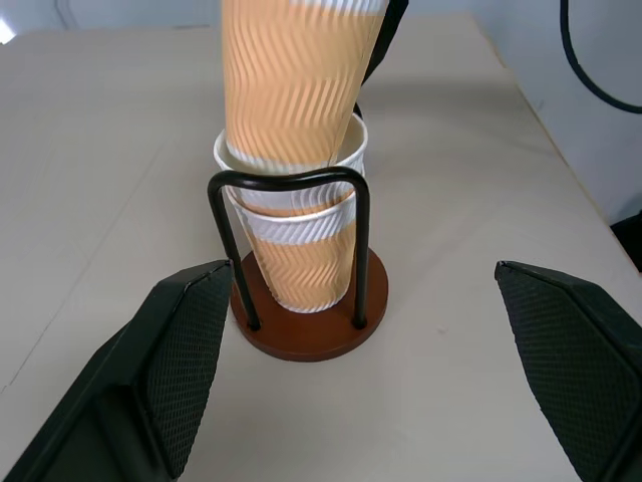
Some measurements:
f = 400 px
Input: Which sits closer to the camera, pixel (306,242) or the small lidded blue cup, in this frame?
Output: I can't answer that: there isn't a small lidded blue cup in the photo.
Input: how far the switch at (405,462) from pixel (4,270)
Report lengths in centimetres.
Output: There isn't a switch in this view.
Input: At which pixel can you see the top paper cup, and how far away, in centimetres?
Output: (301,75), 13.8 cm
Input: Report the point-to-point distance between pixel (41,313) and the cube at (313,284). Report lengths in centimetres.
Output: I don't see any cube in this image.
